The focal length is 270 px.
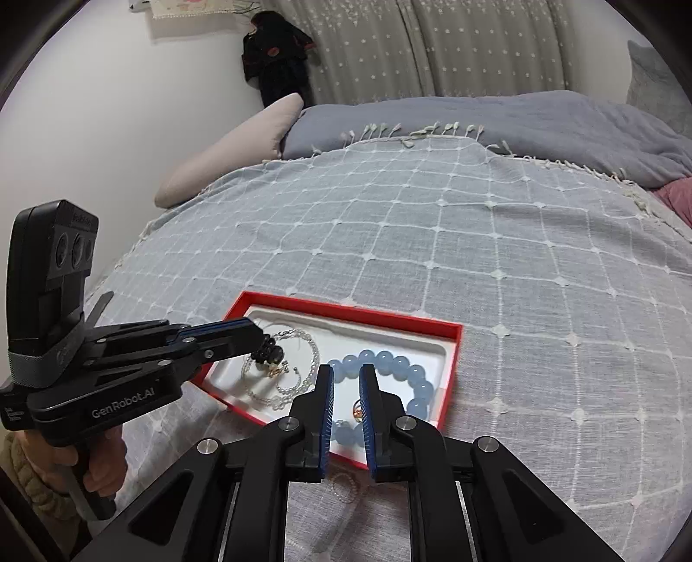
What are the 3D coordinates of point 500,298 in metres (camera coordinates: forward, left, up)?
(0.219, -0.143, 0.006)

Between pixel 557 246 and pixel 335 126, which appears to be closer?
pixel 557 246

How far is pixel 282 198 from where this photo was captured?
0.509 m

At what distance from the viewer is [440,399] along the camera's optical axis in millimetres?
135

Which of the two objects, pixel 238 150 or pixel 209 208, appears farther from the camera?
pixel 238 150

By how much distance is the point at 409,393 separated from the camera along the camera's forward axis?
145 millimetres

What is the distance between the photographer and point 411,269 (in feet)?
0.892

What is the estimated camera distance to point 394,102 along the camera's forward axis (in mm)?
814

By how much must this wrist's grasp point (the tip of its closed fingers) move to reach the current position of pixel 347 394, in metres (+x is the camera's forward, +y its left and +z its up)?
(0.029, 0.001, -0.019)

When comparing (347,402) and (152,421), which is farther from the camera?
(152,421)

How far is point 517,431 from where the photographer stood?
14.0 cm

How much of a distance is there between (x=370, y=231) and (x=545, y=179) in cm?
35.1

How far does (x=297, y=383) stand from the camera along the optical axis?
6.84 inches

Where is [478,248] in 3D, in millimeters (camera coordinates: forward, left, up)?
(270, -147, 63)

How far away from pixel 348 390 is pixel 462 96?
2.290 metres

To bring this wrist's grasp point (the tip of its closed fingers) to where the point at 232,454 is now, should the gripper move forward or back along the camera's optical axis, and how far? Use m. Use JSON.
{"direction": "back", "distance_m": 0.062}

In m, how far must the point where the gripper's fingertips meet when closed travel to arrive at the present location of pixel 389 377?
0.036

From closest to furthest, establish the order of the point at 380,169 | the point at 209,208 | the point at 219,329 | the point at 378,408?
the point at 378,408
the point at 219,329
the point at 380,169
the point at 209,208

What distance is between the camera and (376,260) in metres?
0.294

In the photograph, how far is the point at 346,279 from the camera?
284mm

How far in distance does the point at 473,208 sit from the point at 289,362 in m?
0.312

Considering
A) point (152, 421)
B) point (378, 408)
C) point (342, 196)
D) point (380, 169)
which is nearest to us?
point (378, 408)

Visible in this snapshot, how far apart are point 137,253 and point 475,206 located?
85.0 centimetres

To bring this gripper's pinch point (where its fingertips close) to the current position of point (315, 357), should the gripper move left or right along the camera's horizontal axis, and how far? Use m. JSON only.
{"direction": "left", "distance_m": 0.023}

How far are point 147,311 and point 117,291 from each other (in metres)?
0.259

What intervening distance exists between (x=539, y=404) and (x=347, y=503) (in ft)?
0.493

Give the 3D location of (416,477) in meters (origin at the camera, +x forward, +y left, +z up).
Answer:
(0.058, -0.018, -0.045)
